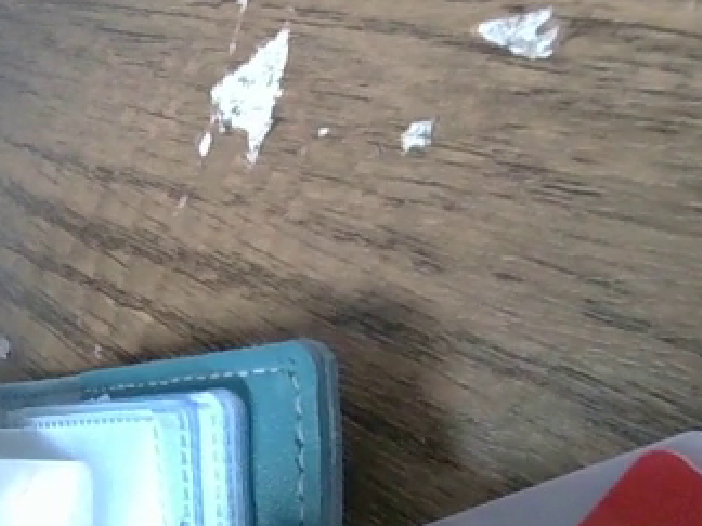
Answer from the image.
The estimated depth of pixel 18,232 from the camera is 16.2 centimetres.
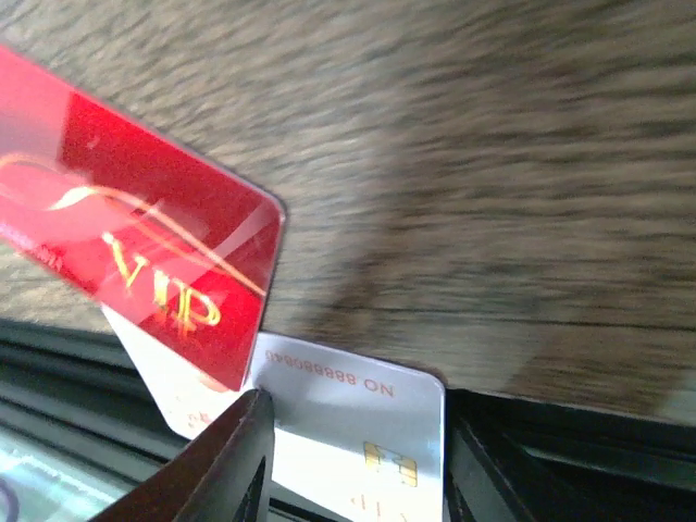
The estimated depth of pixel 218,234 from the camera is 7.1 centimetres.
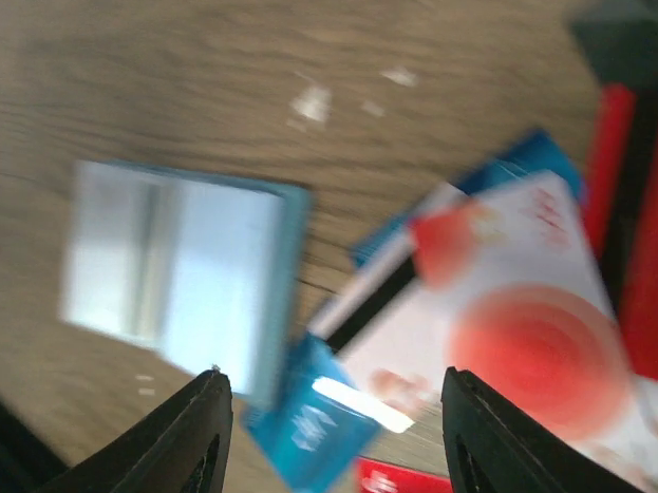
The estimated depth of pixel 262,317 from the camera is 18.7 centimetres.
